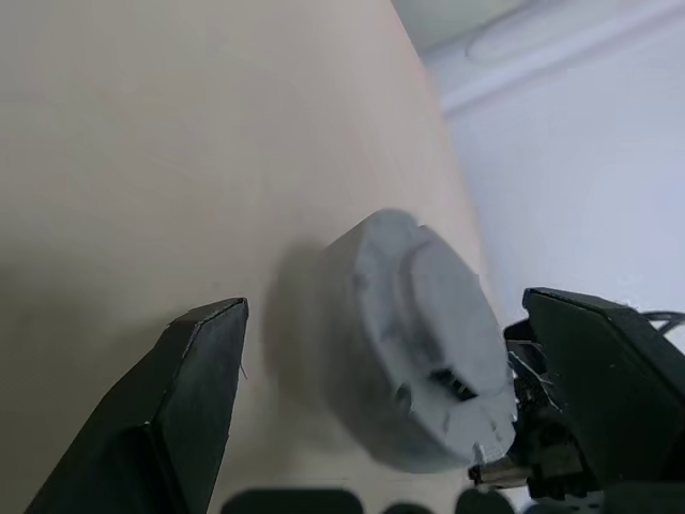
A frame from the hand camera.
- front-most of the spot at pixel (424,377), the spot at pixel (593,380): the spot at pixel (593,380)
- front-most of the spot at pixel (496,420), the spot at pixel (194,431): the spot at pixel (194,431)
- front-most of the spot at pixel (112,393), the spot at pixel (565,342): the spot at pixel (112,393)
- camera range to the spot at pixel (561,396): 87 millimeters
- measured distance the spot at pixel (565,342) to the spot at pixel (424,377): 42 millimeters
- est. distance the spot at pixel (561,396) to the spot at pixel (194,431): 73 millimeters
